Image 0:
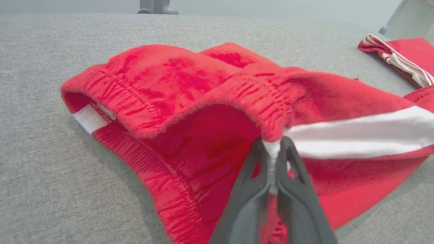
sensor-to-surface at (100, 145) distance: 18.6 cm
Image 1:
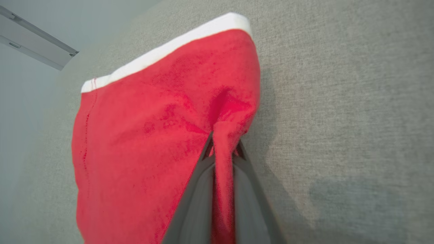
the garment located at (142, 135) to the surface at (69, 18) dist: 79.3 cm
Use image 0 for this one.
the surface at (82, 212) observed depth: 15.4 cm
